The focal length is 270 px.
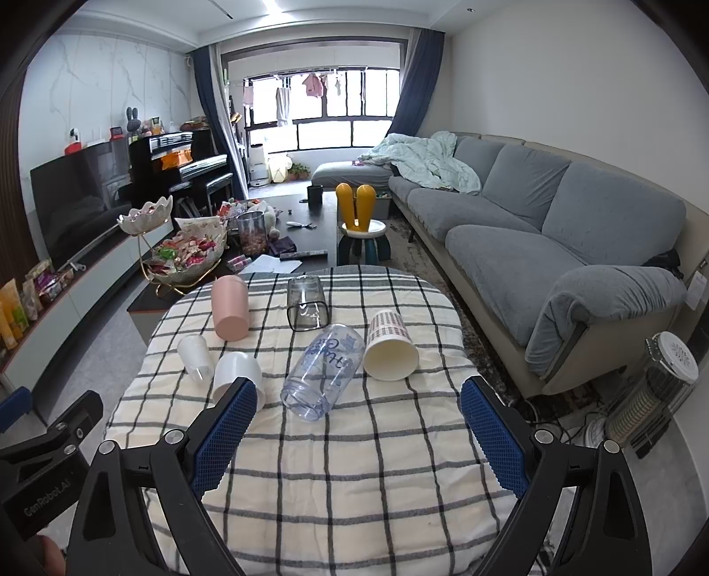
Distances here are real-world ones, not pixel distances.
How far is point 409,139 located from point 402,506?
2.92 metres

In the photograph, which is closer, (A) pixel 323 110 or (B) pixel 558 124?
(B) pixel 558 124

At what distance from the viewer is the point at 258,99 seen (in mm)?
3247

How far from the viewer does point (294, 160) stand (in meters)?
4.20

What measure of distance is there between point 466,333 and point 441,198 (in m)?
0.80

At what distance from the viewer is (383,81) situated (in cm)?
346.4

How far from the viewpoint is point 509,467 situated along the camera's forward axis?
0.209 feet

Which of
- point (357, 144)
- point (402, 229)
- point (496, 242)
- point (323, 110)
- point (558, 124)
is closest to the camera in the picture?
point (496, 242)

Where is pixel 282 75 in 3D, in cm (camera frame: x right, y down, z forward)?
(-114.6, -344.5, 289.5)

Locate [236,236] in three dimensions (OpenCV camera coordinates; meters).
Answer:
(-0.450, -0.251, 0.915)

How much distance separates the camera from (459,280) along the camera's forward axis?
113.9 cm

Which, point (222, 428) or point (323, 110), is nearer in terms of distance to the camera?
point (222, 428)

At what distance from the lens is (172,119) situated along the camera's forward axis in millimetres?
2034

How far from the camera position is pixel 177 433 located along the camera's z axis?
2.59 inches

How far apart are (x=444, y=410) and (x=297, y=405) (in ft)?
0.61

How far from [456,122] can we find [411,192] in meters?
1.83

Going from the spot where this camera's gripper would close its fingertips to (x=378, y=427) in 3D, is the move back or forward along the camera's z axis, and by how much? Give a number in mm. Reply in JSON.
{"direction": "forward", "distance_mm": 181}

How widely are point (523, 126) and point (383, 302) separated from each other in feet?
7.10

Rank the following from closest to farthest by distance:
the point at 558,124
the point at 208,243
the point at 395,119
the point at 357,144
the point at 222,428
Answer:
the point at 222,428 → the point at 208,243 → the point at 558,124 → the point at 395,119 → the point at 357,144

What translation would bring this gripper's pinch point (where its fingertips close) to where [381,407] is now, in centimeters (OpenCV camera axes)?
(2.8, 9.6, 20.4)

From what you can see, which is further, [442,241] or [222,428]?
[442,241]

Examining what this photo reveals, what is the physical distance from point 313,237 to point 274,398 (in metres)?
0.78

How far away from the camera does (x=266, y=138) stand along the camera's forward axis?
3893mm

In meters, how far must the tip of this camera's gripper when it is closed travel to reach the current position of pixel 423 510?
0.21

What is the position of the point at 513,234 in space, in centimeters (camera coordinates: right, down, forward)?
(70.8, -32.4, 107.5)

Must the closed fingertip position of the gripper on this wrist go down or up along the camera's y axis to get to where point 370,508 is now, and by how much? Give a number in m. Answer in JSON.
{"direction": "down", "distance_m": 0.175}

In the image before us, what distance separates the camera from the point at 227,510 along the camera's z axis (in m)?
0.21
